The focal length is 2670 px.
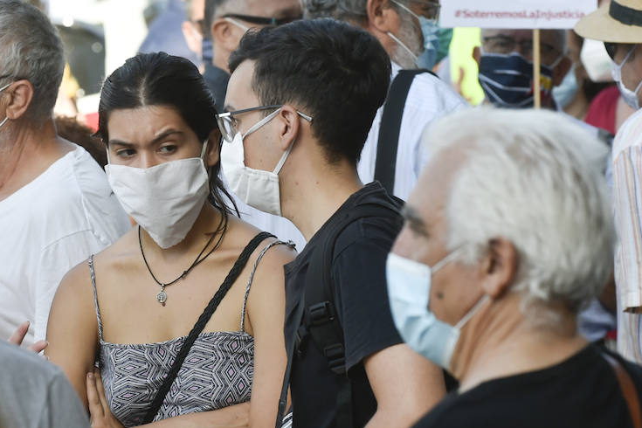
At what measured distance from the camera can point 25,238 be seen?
25.5 ft

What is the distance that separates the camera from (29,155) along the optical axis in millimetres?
8263

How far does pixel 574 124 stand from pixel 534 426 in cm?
72

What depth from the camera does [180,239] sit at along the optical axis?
7.00m

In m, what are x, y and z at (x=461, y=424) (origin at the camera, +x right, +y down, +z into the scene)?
(0.21, 0.31, 3.94)

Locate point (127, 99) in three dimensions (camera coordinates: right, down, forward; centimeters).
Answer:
(-51, -30, 699)

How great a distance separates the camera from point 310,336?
5.74 meters

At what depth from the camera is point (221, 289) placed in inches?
262

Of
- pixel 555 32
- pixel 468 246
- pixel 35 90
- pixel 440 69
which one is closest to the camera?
pixel 468 246

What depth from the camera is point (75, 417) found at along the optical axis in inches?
173

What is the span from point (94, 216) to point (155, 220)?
1.04 metres

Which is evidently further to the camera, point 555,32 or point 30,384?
point 555,32

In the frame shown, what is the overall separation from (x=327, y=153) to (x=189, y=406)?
29.5 inches

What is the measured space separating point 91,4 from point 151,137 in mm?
13641

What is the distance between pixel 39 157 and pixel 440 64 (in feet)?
23.0

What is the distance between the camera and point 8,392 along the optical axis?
13.9 ft

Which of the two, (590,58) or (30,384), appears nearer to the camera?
(30,384)

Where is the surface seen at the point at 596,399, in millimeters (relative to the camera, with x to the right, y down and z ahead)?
(416, 281, 4060)

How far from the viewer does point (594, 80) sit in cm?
1330

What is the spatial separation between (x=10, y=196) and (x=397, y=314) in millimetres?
3664

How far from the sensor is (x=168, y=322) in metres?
6.69

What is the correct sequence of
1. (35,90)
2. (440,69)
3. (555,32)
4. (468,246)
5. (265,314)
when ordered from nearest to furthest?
1. (468,246)
2. (265,314)
3. (35,90)
4. (555,32)
5. (440,69)

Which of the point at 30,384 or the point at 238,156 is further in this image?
the point at 238,156
